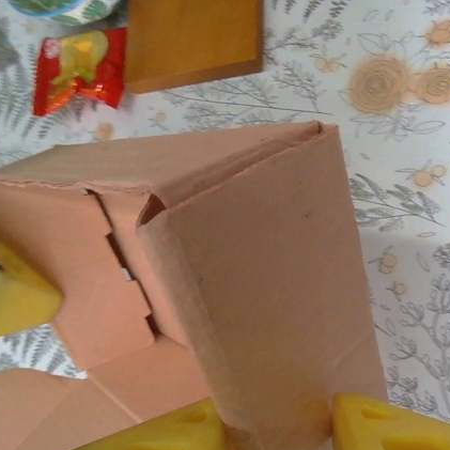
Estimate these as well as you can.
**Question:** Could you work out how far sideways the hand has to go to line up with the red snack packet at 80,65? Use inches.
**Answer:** About 6.6 in left, I think.

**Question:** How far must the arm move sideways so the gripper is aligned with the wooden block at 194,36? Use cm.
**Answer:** Roughly 6.7 cm left for the wooden block at 194,36.

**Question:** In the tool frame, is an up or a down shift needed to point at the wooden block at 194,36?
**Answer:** To aim directly at the wooden block at 194,36, the end effector must shift, in its own frame, up.

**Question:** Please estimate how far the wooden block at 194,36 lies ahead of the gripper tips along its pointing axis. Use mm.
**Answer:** Around 309 mm to go.

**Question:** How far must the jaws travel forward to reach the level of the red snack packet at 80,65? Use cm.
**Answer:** The red snack packet at 80,65: 32.2 cm.

